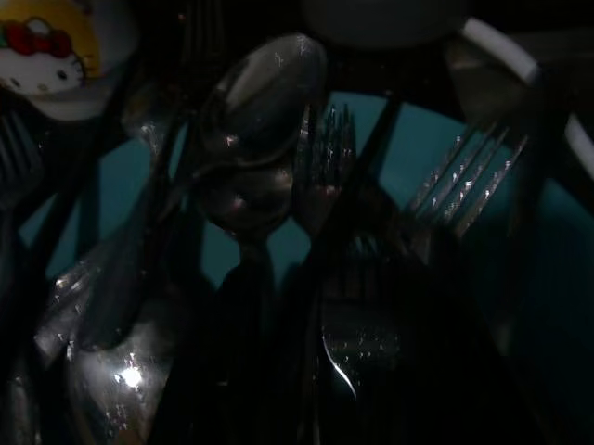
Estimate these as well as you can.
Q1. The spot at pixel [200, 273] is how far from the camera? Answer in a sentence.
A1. That's 135 mm.

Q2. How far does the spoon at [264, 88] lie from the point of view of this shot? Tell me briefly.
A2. 151 mm from the camera.

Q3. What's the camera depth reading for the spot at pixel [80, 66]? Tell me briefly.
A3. Roughly 192 mm from the viewpoint.

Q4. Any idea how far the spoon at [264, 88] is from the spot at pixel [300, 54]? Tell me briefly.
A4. 24 mm

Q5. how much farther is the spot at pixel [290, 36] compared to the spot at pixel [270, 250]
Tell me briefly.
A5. Roughly 29 mm.

